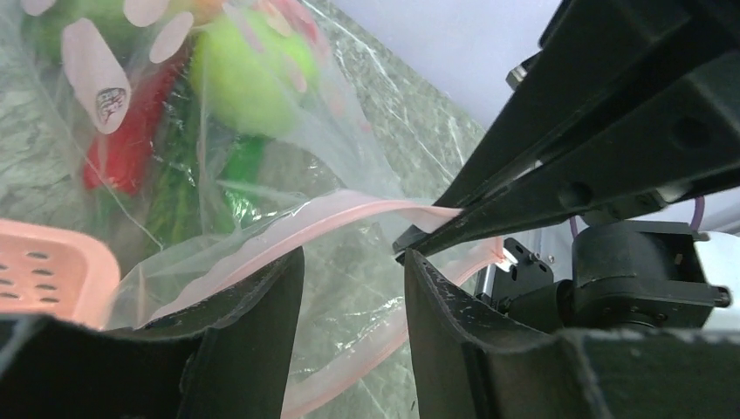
Q1. What's the camera's distance to point 632,374? In meters, please.
A1. 0.032 metres

Q2. What's the camera's distance to point 638,22? In meters, please.
A2. 0.081 metres

Q3. What's the camera's distance to point 359,333? In meters, please.
A3. 0.268 metres

